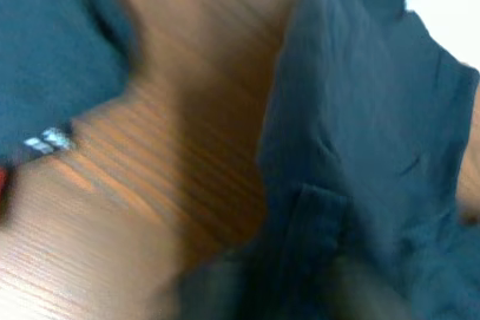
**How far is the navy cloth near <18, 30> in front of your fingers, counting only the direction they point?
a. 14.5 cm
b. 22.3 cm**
a

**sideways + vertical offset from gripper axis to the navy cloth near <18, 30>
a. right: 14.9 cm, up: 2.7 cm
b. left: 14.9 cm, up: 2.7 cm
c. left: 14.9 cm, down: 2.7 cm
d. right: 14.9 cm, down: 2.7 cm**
b

